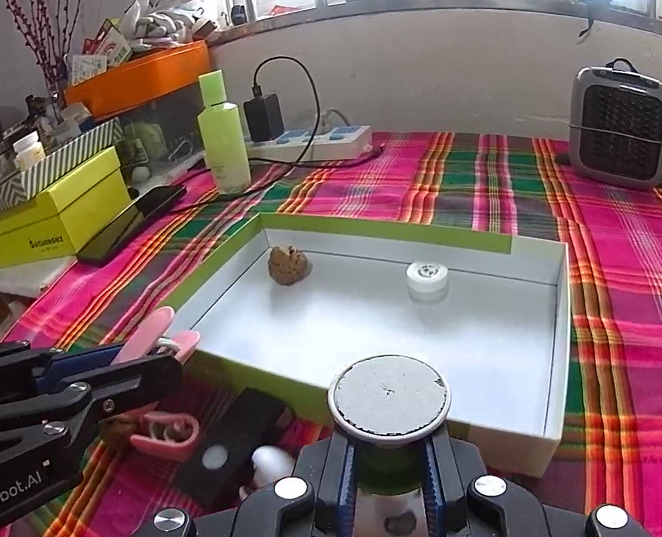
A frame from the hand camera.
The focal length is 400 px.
- How far is the black remote near (229, 446) from me, looking through this camera?
- 169 millimetres
- How far is the flat grey-white lid near (389, 398) from me, looking through this camera?
- 103 millimetres
- How far is the pink clip near (148, 333) from me, looking through this camera?
- 153 millimetres
- How far is the spot at pixel (332, 349) from me, looking through this camera?
- 235 millimetres
- How far is the spot at pixel (202, 274) from me, looking through this camera?
- 281 millimetres
- How far is the spot at pixel (140, 171) from me, looking through this camera?
- 645 millimetres
- depth of the spot at pixel (300, 117)
- 711 millimetres
